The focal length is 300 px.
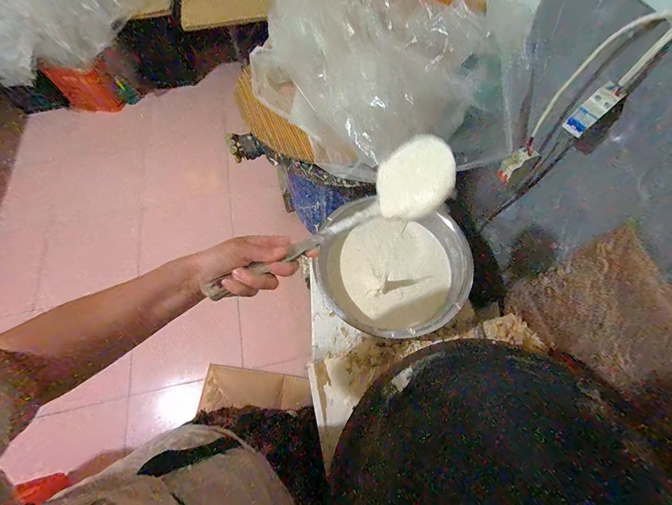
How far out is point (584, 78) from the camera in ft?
1.74

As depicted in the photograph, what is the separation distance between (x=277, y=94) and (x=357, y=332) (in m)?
0.71

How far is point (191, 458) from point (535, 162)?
842 mm

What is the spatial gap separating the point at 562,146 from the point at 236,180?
2.753 ft

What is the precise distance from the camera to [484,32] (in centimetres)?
67.2

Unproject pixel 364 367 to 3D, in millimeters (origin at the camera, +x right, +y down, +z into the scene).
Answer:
(74, 299, 769)

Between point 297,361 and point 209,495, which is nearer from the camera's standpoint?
point 209,495

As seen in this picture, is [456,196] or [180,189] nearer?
[456,196]

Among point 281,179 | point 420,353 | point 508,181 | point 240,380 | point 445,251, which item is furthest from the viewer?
point 240,380

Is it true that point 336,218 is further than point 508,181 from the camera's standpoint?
Yes

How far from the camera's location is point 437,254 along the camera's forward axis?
779 millimetres

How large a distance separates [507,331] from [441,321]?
0.23 metres

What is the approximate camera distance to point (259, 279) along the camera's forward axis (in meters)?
0.36

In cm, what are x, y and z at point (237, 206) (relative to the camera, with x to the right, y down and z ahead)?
(-32.1, -14.9, 96.5)

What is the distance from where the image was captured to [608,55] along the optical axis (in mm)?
500

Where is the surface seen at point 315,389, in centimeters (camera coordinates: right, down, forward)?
(-5.1, 34.5, 74.3)

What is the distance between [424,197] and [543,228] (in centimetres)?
60.7

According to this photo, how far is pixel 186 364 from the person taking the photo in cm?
120.2

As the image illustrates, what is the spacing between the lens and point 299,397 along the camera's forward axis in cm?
120.8

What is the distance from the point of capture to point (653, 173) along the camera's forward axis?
62.7 centimetres

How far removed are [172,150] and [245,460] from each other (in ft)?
2.61

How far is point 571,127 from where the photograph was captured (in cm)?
50.4

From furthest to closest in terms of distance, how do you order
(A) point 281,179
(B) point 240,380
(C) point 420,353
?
1. (B) point 240,380
2. (A) point 281,179
3. (C) point 420,353
